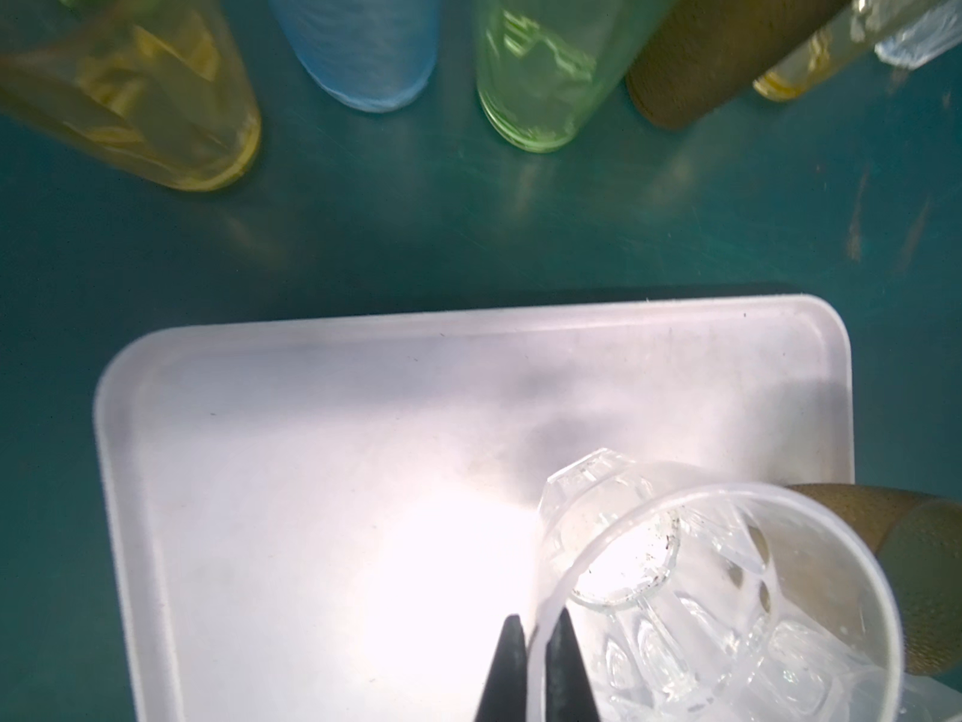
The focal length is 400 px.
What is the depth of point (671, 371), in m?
0.229
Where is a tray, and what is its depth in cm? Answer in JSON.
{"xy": [327, 462], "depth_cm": 19.3}
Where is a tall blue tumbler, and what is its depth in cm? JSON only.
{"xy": [363, 43], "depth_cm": 15.3}
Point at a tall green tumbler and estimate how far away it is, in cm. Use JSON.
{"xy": [555, 49], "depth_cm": 14.1}
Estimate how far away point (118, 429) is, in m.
0.171
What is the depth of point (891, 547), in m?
0.179
